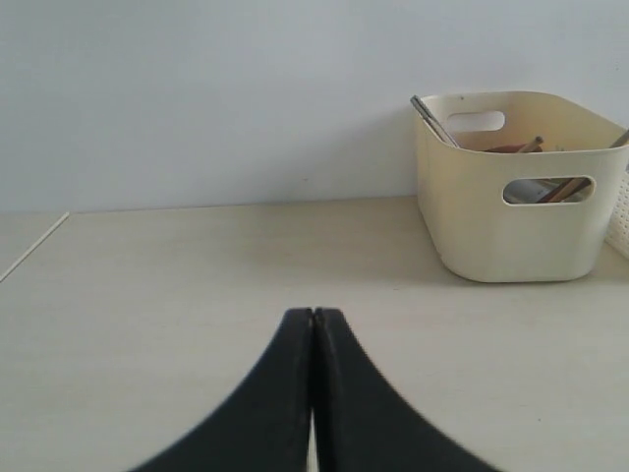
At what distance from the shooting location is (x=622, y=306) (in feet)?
1.451

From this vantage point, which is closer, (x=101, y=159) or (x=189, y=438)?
(x=189, y=438)

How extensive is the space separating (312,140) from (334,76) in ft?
0.286

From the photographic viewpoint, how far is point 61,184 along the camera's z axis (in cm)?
65.9

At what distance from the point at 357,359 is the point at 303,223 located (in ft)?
1.735

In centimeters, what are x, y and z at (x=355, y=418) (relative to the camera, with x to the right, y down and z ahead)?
(0.6, 3.0, 7.1)

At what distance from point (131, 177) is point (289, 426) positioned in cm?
64.0

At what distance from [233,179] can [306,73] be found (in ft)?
0.570

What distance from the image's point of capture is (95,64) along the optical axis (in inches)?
23.01

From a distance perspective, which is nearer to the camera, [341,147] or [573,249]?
[573,249]

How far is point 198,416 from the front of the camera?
35.0cm

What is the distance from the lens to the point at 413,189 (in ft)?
2.222

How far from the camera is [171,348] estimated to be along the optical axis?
416 millimetres

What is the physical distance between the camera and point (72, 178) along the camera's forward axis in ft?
2.147

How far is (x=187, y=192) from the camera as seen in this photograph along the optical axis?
66.9cm

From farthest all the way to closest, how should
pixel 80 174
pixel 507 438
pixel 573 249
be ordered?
1. pixel 80 174
2. pixel 573 249
3. pixel 507 438

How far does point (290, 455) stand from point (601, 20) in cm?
67.4

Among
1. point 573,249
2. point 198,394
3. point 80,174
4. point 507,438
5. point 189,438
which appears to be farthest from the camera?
point 80,174

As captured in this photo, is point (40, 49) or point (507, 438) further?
point (40, 49)

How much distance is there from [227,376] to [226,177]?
0.332 meters

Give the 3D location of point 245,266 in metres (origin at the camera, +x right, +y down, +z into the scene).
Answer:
(-0.074, 0.058, 0.529)

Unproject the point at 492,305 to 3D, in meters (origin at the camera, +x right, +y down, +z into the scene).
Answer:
(0.167, 0.084, 0.452)

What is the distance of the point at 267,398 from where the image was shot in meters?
0.076
